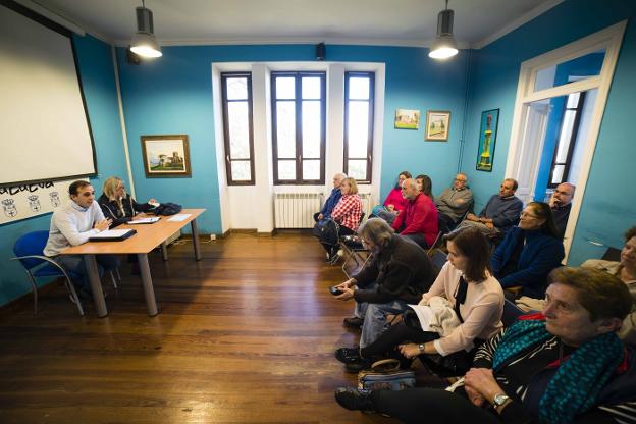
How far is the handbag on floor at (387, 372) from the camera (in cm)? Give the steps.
Edge pixels: (358, 375), (415, 374)
Actual span: about 37.2 cm
Span in pixels = sqrt((415 - 358)^2 + (375 - 374)^2) = 57 px
Focal length: about 260 px
Depth = focal length * actual span / span in pixels = 260 * 37.2 / 57 = 169.7 cm
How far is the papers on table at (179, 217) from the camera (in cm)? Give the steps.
Edge pixels: (167, 220), (191, 214)
Actual span: about 33.2 cm
Span in pixels = sqrt((191 - 167)^2 + (220 - 214)^2) = 25 px
Depth = focal length * actual span / span in pixels = 260 * 33.2 / 25 = 345.3 cm
